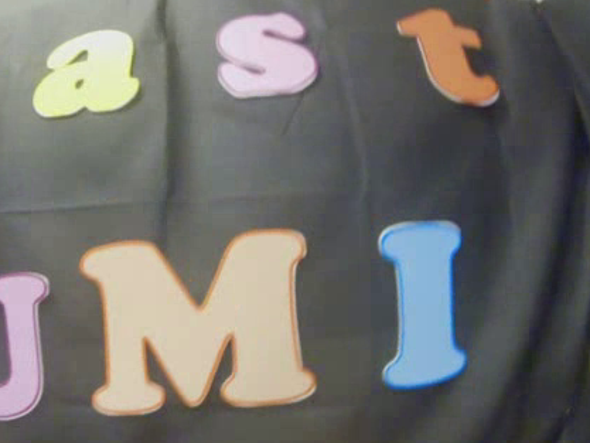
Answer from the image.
Would you say pixel <372, 292> sits under 30 cm away from the camera?
=> no
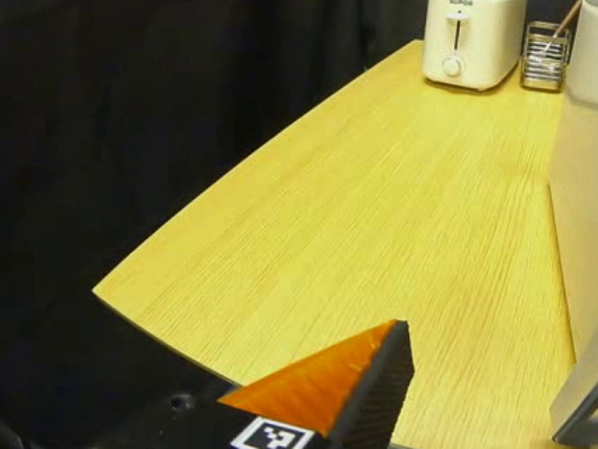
Would you say pixel <433, 86> sits under 100 cm away from the camera?
=> yes
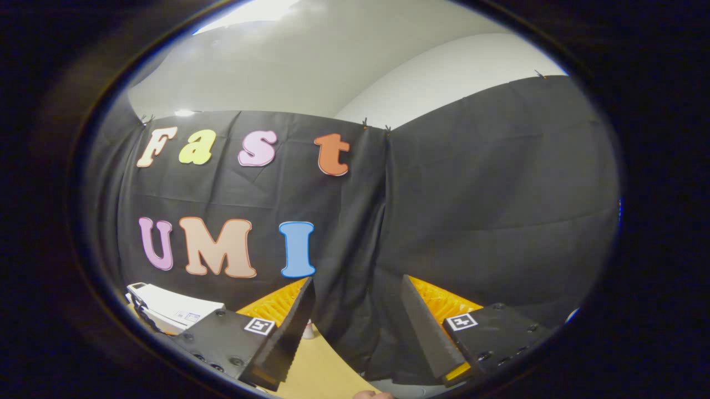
Would you say pixel <399, 79> sits under 50 cm away from the camera?
=> no
